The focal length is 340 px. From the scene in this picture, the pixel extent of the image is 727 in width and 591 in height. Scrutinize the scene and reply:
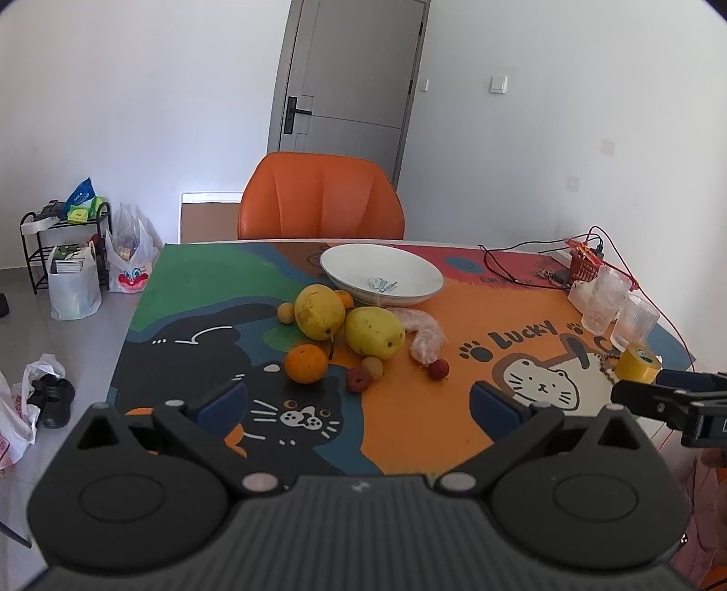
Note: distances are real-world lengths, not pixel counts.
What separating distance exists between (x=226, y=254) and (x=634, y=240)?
1.105 meters

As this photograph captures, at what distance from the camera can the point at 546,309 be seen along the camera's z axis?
23.83 inches

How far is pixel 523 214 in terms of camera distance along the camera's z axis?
1209mm

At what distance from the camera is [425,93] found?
1767 mm

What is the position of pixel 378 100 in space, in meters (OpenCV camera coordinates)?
(0.122, -1.284, 1.867)

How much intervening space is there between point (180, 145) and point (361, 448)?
6.476 ft

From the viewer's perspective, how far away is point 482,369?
0.410m

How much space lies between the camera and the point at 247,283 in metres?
0.509

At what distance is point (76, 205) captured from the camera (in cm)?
137.9

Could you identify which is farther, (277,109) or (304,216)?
(277,109)

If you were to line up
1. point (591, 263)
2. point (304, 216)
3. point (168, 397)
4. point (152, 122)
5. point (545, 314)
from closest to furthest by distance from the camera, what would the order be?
point (168, 397), point (545, 314), point (591, 263), point (304, 216), point (152, 122)

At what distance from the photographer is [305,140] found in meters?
1.861

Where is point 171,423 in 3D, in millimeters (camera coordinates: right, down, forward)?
(-51, 33, 77)

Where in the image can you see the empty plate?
(409, 291)

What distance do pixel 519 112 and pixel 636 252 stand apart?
0.763m

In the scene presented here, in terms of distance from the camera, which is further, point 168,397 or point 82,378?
point 82,378

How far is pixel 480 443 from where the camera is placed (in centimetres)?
30.2

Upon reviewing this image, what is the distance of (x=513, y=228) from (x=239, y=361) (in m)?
1.257
